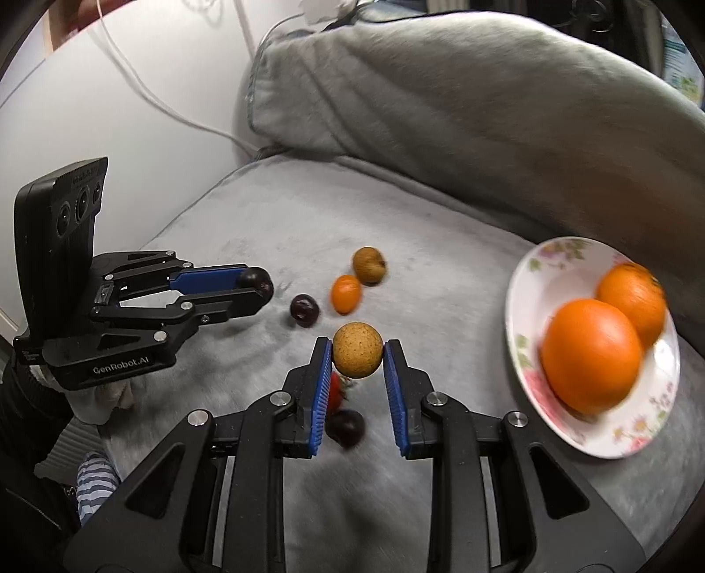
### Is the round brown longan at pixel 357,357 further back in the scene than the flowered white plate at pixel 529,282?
no

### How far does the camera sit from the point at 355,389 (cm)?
about 16.8 cm

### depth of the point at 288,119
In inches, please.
about 13.5 in

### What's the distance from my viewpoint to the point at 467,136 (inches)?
about 7.6 in

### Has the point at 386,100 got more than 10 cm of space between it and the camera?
yes

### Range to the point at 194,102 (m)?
about 0.297 m

